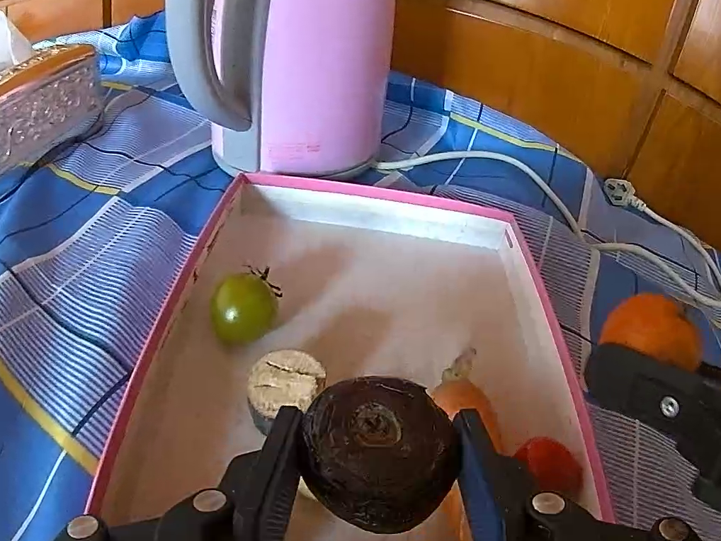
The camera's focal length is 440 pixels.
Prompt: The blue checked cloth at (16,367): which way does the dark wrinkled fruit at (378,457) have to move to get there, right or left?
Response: Left

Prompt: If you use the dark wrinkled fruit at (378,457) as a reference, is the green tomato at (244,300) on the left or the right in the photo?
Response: Left

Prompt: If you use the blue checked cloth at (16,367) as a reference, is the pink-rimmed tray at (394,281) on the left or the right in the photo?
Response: Right

